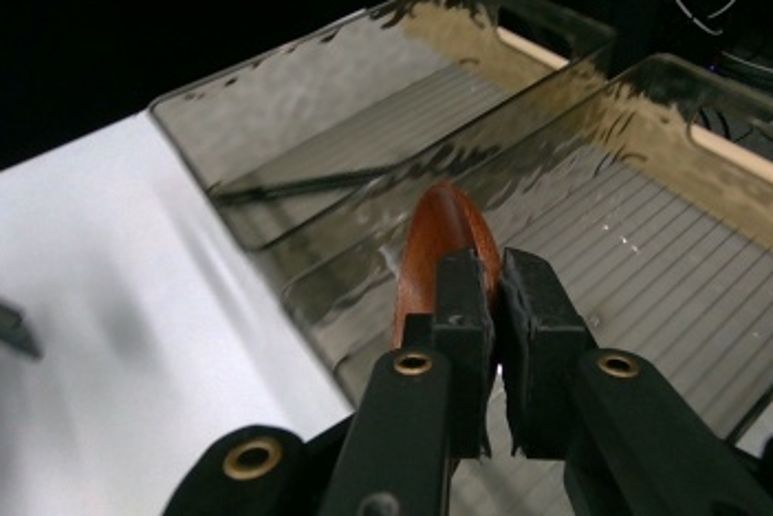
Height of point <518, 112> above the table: 6cm
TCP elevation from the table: 15cm
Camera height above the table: 24cm
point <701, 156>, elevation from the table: 2cm
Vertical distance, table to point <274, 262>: 7cm
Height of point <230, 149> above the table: 3cm
